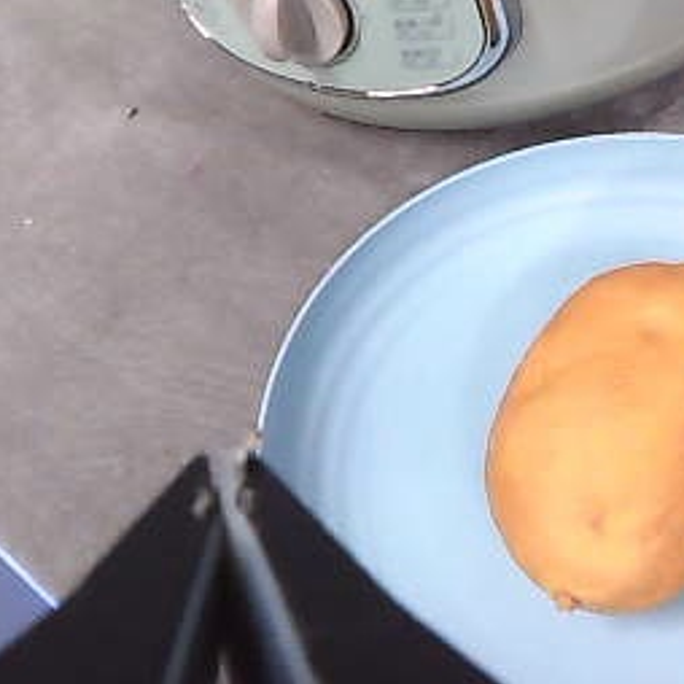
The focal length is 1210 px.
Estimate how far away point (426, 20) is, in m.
0.35
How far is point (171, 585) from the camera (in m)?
0.10
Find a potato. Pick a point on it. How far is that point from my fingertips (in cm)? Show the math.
Where the fingertips would meet: at (225, 486), depth ≈ 13.4 cm
Potato: at (626, 432), depth ≈ 28.7 cm
Forward = object depth - fingertip depth = 28.7 - 13.4 = 15.3 cm
Right of the fingertips ≈ 9.4 cm
Down from the fingertips ≈ 1.7 cm
Distance = sqrt(forward^2 + right^2 + down^2) = sqrt(15.3^2 + 9.4^2 + 1.7^2) = 18.0 cm
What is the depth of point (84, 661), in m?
0.09
